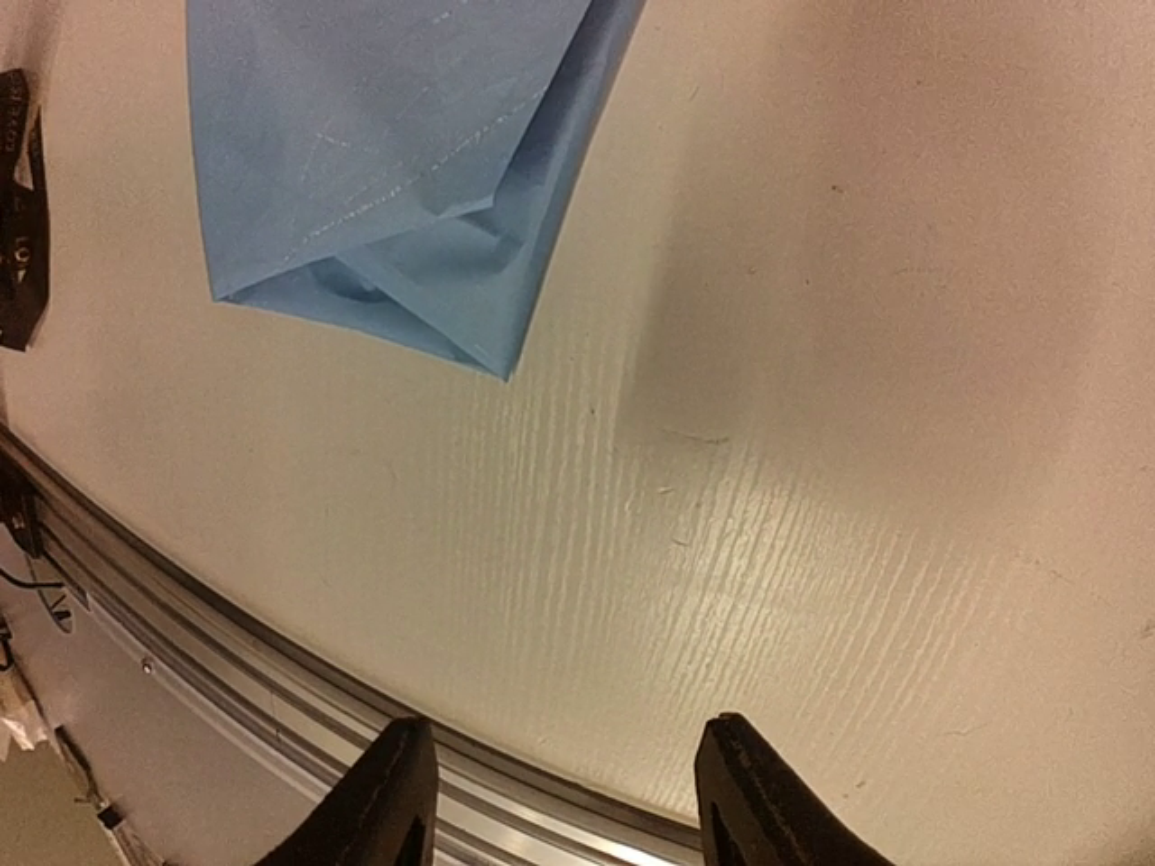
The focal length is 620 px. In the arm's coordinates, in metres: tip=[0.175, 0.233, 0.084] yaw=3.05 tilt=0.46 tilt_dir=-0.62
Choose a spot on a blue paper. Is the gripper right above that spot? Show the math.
Blue paper: pixel (390, 145)
Where the gripper would land: (697, 543)
Error right in the image: about -0.067 m
Error up in the image: about 0.108 m
Image right, in the arm's axes = (cos(yaw), sin(yaw)) = (cos(3.05), sin(3.05)) = (-0.996, 0.091)
Image up, in the arm's axes = (-sin(yaw), cos(yaw)) = (-0.091, -0.996)
Move = error right * image right + error up * image up = -0.067 * (-0.996, 0.091) + 0.108 * (-0.091, -0.996) = (0.057, -0.114) m
New position = tip + move = (0.175, 0.233) + (0.057, -0.114) = (0.232, 0.119) m
Length of the move = sqrt(0.057^2 + (-0.114)^2) = 0.127 m
Lined up (within 0.02 m)? 0.127 >= 0.02, so no
